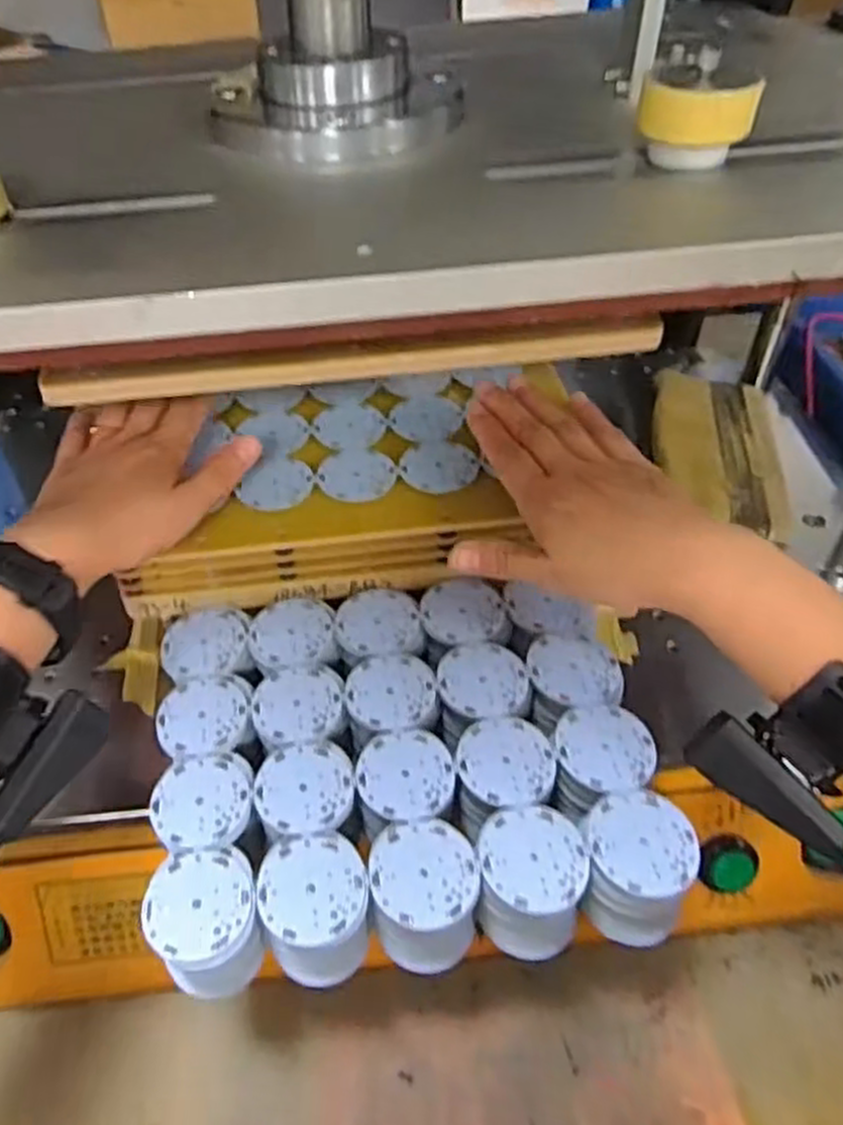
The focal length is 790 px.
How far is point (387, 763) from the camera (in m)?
0.394
